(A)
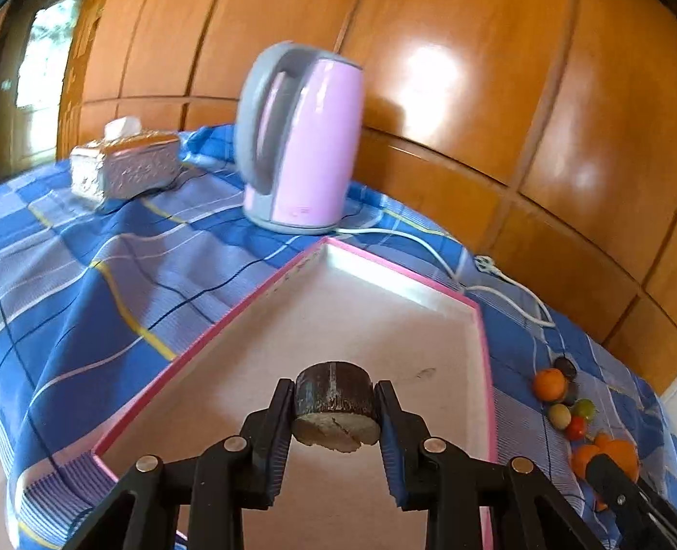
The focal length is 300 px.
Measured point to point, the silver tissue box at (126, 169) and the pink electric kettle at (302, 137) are 258 millimetres apart.
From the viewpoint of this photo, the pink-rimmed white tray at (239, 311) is 193 millimetres away.
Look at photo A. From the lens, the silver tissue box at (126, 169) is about 325 millimetres away.
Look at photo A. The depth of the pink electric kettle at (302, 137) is 316 millimetres.
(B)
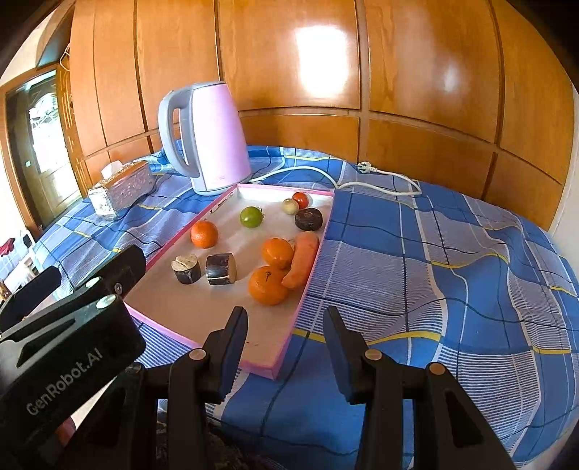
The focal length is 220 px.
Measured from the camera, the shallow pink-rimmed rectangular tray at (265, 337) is 193 millimetres away.
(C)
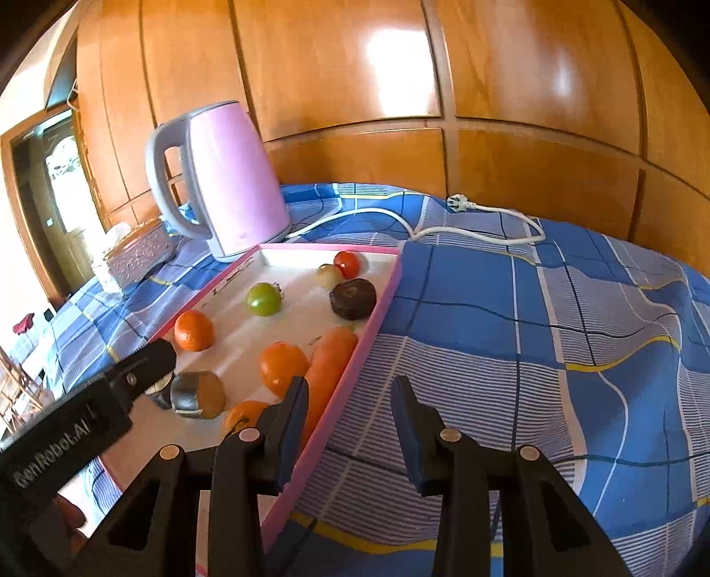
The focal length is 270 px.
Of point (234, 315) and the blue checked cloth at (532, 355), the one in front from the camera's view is the blue checked cloth at (532, 355).
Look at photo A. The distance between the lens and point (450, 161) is 474 millimetres.
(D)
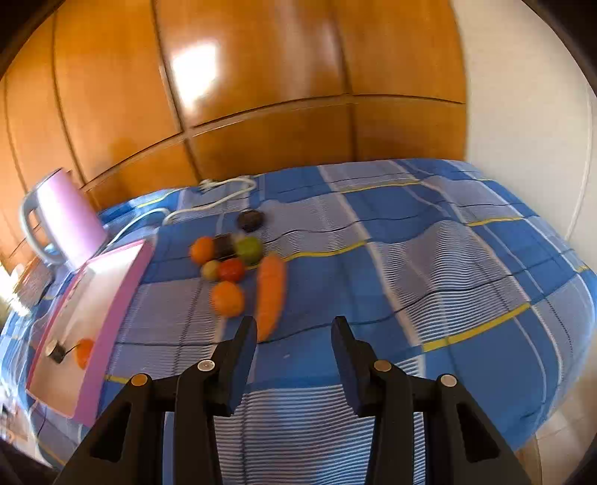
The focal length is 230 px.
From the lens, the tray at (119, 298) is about 233 millimetres away.
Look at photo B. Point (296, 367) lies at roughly 172 millimetres from the camera.
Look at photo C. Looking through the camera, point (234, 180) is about 318 millimetres away.
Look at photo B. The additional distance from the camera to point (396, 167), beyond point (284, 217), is 141 millimetres.
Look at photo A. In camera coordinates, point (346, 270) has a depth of 330 millimetres.
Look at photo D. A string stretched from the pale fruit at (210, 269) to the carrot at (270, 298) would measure 95 millimetres.
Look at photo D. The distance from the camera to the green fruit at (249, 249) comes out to 269 millimetres.
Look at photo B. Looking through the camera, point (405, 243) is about 299 millimetres away.
